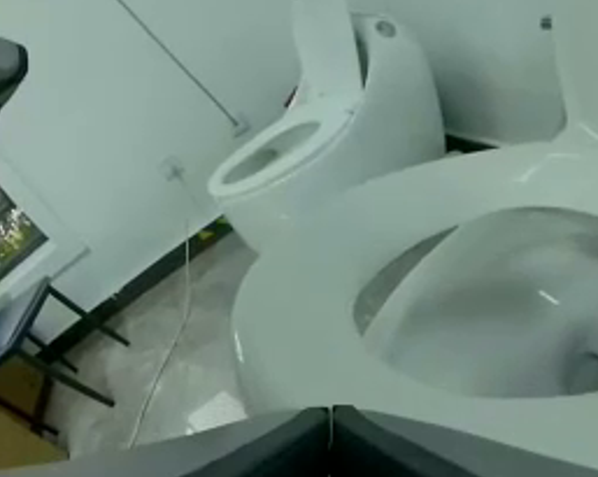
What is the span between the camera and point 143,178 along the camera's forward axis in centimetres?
140.6

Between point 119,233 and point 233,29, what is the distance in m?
0.979

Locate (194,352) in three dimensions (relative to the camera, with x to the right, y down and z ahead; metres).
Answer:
(-0.350, 0.378, 1.124)

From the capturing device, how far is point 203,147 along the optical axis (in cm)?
143.6

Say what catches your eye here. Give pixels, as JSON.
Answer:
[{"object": "bowl", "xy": [538, 305]}]

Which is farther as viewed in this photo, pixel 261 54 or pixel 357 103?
pixel 261 54

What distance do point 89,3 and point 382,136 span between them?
120.2cm

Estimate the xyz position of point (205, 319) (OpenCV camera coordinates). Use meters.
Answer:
(-0.331, 0.288, 1.216)

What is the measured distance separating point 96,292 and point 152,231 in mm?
400

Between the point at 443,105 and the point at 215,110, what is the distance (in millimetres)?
889

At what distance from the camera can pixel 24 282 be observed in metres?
1.384

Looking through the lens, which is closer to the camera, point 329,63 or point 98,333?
point 329,63

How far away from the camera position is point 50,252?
138.6 centimetres

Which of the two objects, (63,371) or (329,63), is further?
(63,371)

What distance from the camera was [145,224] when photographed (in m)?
1.488

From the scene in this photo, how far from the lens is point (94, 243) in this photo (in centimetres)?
143.5

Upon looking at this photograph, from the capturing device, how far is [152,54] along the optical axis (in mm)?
1216

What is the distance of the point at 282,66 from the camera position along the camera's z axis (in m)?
1.383
